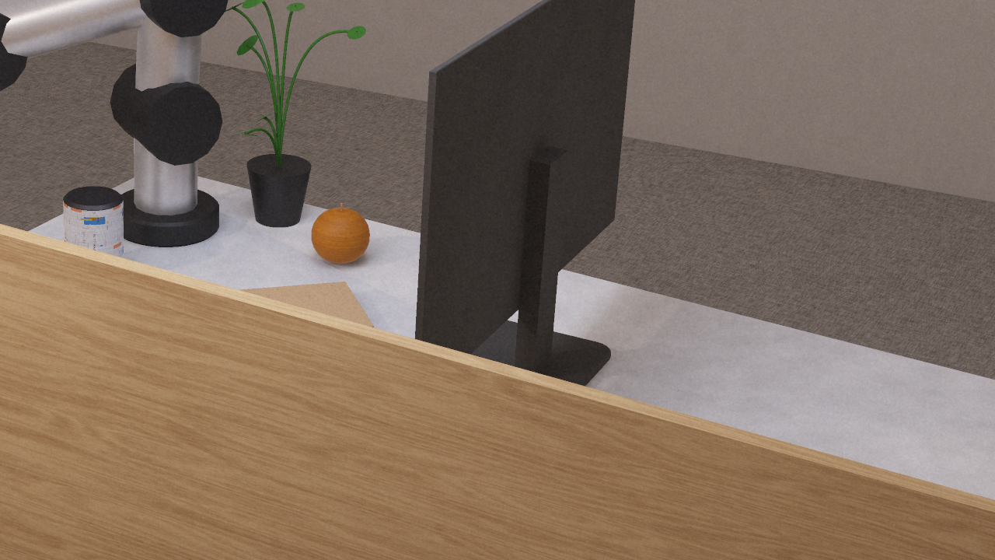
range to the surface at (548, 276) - 244 centimetres
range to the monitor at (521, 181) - 236 centimetres
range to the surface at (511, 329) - 259 centimetres
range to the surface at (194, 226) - 278 centimetres
